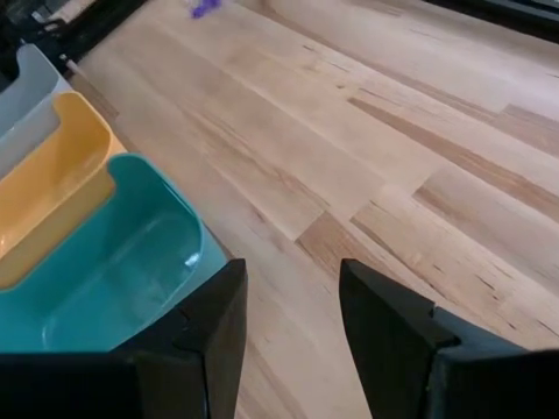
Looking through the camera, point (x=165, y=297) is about 12.9 inches away.
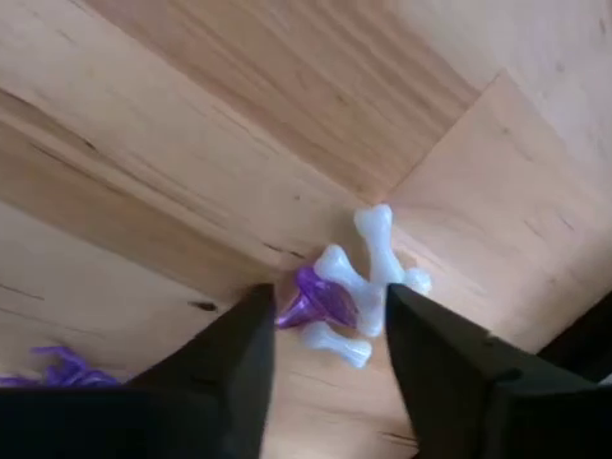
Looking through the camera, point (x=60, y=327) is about 4.0 inches away.
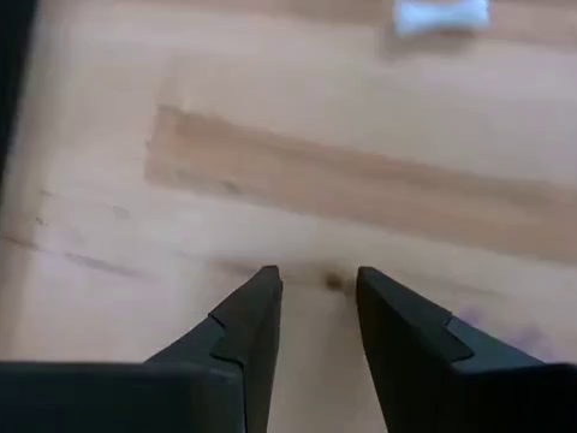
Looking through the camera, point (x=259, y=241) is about 4.4 inches away.
